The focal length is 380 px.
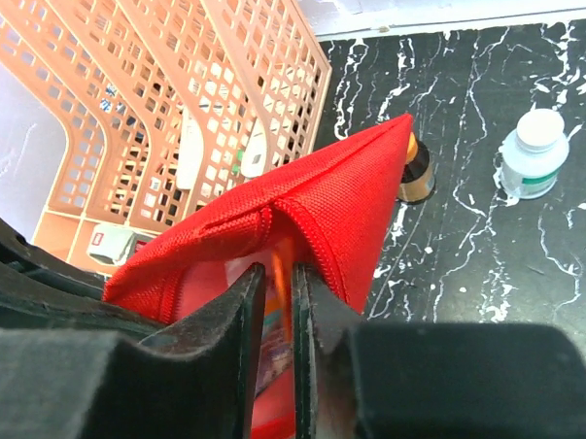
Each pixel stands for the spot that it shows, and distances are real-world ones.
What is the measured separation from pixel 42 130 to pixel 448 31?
554 mm

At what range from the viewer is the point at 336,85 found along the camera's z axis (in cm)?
47.6

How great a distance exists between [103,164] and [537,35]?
20.26 inches

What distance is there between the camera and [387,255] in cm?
39.0

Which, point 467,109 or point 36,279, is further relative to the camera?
point 467,109

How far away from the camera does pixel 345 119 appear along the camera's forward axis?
0.457 metres

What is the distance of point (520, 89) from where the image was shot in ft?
1.248

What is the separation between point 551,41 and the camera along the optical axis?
1.250 feet

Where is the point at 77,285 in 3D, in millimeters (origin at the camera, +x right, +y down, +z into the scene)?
(-81, 25, 143)

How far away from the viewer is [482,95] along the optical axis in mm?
395

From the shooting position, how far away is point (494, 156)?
0.373 m

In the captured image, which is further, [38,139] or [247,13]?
[38,139]

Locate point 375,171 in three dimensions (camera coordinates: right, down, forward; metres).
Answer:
(0.035, -0.020, 0.161)

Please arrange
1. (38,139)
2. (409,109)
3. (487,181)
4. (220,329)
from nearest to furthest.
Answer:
(220,329) < (487,181) < (409,109) < (38,139)

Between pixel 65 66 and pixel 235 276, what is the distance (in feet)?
1.363

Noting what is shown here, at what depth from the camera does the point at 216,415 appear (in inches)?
2.40

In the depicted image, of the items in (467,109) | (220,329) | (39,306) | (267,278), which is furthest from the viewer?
(467,109)

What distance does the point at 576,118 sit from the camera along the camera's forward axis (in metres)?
0.351

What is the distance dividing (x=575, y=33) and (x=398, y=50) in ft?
0.572

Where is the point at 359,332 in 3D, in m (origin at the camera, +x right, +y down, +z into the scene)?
(0.006, 0.010, 0.035)

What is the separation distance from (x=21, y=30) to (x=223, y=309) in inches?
17.91

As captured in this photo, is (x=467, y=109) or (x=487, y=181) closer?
(x=487, y=181)

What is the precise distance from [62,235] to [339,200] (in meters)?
0.490
